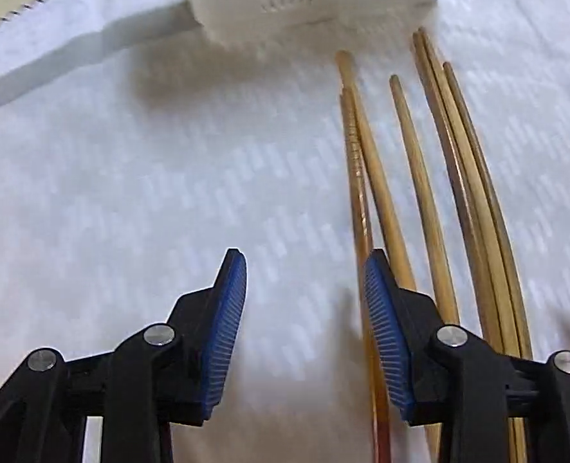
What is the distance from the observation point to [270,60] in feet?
0.580

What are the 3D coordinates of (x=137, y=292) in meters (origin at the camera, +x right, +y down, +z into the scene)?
(-0.061, 0.027, 0.158)

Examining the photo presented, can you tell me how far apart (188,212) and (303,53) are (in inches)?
3.69

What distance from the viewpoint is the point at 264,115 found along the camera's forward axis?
172 mm

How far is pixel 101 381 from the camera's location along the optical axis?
3.04 inches

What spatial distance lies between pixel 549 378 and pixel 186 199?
5.74 inches

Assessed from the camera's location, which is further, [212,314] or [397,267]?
[397,267]

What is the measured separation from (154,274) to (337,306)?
0.076 m

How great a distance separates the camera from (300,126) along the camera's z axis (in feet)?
0.561

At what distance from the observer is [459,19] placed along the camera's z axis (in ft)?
0.599

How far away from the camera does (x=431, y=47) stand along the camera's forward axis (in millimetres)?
177

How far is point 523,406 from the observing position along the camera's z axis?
2.69 inches

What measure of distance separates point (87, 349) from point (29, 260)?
50 mm

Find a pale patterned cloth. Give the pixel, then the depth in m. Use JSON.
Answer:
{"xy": [82, 193], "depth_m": 0.165}

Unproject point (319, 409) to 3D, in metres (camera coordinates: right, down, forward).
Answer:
(0.013, 0.073, 0.150)

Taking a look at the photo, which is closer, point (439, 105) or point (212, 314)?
point (212, 314)

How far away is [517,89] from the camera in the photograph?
175 mm

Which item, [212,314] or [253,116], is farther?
[253,116]
